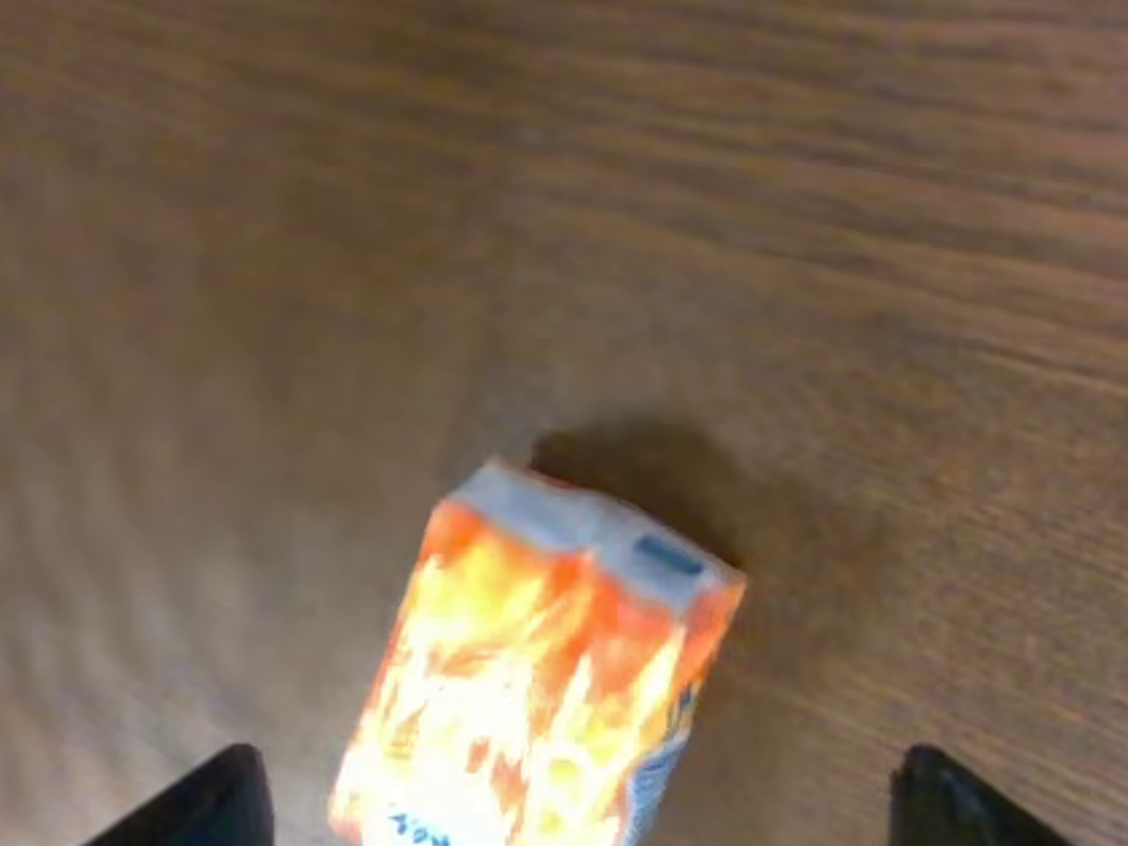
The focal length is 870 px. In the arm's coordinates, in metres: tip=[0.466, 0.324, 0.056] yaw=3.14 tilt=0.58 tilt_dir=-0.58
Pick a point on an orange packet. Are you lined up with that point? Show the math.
Orange packet: pixel (565, 613)
Spot straight below the gripper: (713, 665)
Offset right in the image ≈ -0.022 m
Offset up in the image ≈ 0.007 m
Image right, in the arm's axes = (cos(yaw), sin(yaw)) = (cos(3.14), sin(3.14)) = (-1.000, 0.002)
Image up, in the arm's axes = (-sin(yaw), cos(yaw)) = (-0.002, -1.000)
Move = offset right × image right + offset up × image up = -0.022 × (-1.000, 0.002) + 0.007 × (-0.002, -1.000) = (0.022, -0.007) m
Target = tip + move = (0.466, 0.324) + (0.022, -0.007) = (0.488, 0.317) m
Distance to move = √(0.022² + (-0.007)²) = 0.023 m
Lined up (within 0.02 m)? 0.023 ≥ 0.02, so no
